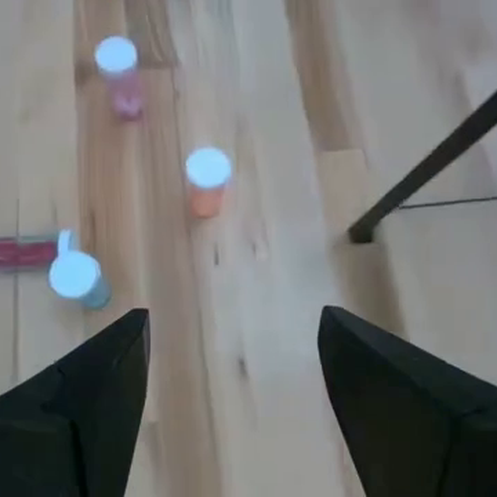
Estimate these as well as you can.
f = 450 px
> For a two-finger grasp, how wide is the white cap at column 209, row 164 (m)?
0.026 m
